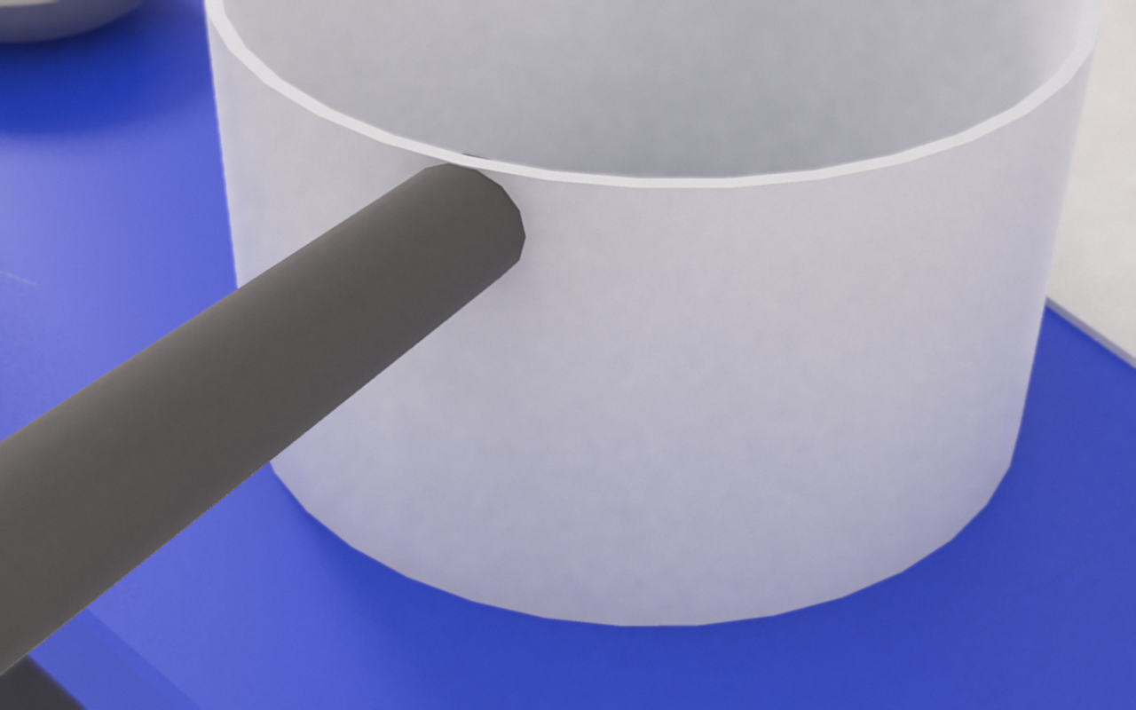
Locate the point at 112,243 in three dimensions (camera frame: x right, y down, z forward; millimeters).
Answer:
(-107, -26, 510)

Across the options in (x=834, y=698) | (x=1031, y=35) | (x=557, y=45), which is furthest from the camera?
(x=557, y=45)

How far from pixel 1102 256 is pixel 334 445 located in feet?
0.657

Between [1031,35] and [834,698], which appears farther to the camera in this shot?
[1031,35]

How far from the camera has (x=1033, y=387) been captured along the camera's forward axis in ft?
1.535

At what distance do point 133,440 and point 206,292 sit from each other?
0.236m

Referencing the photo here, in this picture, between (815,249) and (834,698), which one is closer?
(815,249)

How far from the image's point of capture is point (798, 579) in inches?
15.85

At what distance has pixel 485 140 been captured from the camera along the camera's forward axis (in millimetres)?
520

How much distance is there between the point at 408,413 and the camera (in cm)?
38.9

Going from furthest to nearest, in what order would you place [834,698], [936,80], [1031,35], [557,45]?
[557,45] → [936,80] → [1031,35] → [834,698]

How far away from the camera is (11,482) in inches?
9.62

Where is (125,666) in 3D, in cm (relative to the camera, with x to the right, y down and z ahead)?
(-8.1, 5.7, 39.6)

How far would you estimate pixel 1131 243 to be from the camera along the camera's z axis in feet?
1.683

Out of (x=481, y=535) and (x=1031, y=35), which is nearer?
(x=481, y=535)

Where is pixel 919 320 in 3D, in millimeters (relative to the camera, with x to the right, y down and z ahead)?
(61, -6, 379)

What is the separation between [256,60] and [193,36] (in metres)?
0.227

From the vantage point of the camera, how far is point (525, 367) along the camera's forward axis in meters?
0.371

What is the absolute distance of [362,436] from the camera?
40.0cm

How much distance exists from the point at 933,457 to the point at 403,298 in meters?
0.129

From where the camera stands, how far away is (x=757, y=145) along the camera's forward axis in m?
0.522

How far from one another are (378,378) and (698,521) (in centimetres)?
6.3

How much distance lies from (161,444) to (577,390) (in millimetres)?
120
